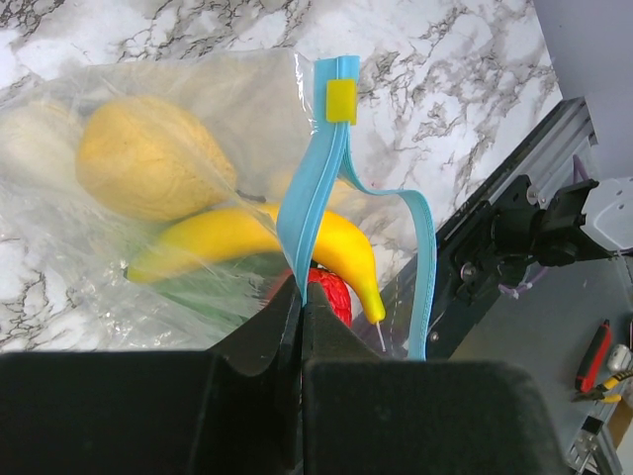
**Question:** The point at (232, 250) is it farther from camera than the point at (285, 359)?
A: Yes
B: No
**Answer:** A

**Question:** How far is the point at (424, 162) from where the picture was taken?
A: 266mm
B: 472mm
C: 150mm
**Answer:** B

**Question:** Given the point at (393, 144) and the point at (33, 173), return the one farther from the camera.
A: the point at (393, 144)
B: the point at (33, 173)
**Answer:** A

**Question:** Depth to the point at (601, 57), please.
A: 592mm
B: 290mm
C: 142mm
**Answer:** A

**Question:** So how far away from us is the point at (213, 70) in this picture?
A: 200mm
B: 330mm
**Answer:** B

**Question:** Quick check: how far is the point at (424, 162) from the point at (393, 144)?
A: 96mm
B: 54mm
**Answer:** B

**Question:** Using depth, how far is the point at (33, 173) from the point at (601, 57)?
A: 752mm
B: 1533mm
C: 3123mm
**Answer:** A

